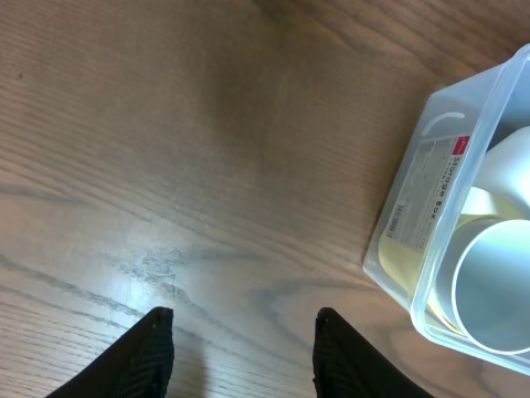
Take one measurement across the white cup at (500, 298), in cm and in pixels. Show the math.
Physical size ≈ 7.3 cm
Edge pixels: (483, 347), (528, 222)
Size in pixels = √((528 - 483)² + (347 - 222)²) = 133 px
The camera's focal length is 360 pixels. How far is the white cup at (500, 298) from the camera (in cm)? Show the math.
Distance = focal length · physical size / size in pixels = 360 · 7.3 / 133 = 19.8 cm
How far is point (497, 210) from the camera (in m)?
0.229
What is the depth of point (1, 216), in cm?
27.2
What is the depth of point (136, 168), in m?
0.278
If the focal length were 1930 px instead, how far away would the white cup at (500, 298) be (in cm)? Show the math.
Distance = focal length · physical size / size in pixels = 1930 · 7.3 / 133 = 105.9 cm
